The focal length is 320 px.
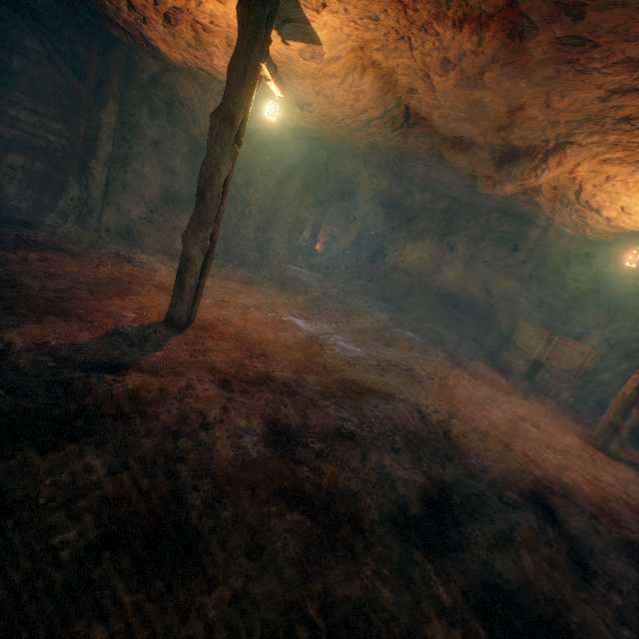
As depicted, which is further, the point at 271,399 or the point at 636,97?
the point at 636,97

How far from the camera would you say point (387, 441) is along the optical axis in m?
4.11

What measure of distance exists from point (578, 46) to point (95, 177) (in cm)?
982

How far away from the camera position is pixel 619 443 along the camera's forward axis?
6.54 meters

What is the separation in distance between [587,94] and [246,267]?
9142 millimetres

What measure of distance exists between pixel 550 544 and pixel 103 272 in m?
7.74

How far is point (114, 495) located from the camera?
2162mm

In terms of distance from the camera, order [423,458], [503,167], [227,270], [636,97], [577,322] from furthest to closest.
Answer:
[577,322], [227,270], [503,167], [636,97], [423,458]

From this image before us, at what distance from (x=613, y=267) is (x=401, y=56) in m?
11.0

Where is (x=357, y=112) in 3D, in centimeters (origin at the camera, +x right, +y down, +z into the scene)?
(88, -473, 730)

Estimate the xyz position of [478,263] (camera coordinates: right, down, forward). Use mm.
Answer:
(7227, -2560, 14500)

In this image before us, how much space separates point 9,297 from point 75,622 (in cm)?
424

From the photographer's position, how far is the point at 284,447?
3350 mm

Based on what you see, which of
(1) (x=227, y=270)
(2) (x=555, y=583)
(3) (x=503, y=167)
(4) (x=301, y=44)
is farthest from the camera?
(1) (x=227, y=270)

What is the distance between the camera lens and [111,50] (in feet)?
24.2

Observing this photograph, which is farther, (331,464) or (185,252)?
(185,252)

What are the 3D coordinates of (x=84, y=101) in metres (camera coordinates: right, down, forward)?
(-5.49, -5.09, 7.46)

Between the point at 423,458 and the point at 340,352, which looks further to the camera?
the point at 340,352

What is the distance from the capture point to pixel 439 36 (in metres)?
4.66

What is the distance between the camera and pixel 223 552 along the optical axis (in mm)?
2135

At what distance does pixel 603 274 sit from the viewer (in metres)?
11.8

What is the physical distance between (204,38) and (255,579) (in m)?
8.34

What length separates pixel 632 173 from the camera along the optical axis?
5.65 m
